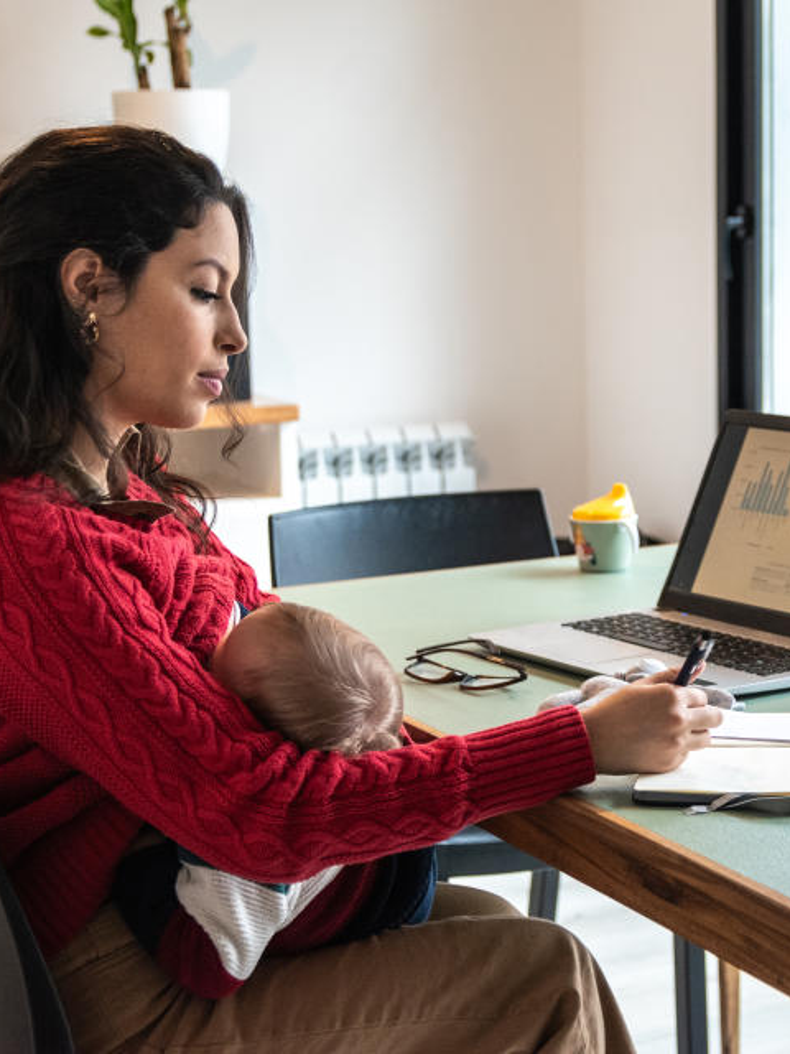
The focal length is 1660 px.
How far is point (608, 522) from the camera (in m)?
2.096
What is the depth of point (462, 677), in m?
1.604
